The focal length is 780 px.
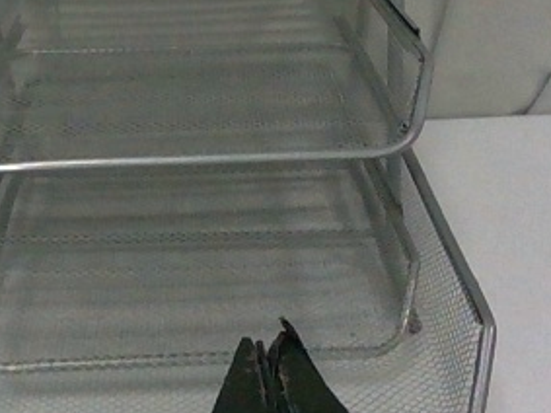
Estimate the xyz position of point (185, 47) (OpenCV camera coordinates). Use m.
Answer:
(-0.079, -0.140, 0.673)

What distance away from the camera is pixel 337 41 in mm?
663

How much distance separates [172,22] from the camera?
26.23 inches

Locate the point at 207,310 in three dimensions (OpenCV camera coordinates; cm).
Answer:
(-4.7, 7.0, 52.3)

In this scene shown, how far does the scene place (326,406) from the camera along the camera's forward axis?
8.5cm

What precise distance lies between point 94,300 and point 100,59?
221 millimetres

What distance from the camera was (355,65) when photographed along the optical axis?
1.877 ft

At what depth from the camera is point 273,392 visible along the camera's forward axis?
0.283 ft

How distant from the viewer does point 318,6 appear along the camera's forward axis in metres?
0.676

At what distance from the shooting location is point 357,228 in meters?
0.610

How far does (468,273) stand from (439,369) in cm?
4.3

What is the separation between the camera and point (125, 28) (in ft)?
2.173

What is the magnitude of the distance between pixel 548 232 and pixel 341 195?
0.515 feet

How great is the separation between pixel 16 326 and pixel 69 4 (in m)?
0.289

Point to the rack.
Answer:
(170, 189)
